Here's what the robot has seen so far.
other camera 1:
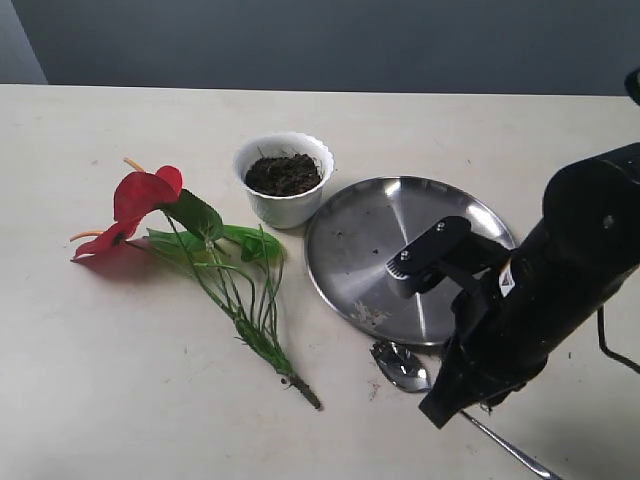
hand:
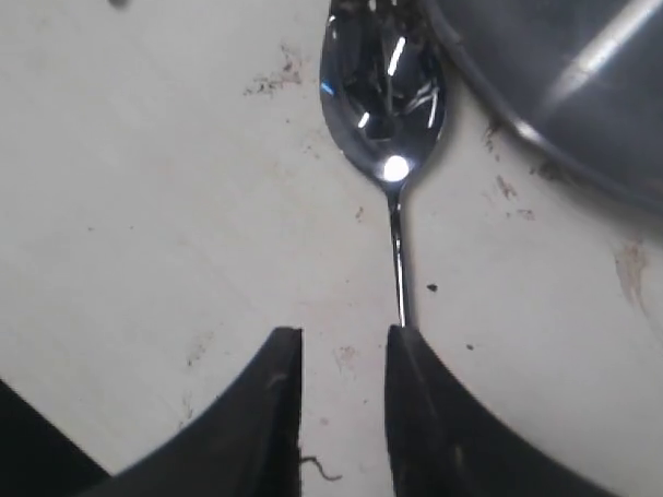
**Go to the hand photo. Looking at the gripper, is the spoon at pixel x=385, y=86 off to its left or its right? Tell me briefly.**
That's right.

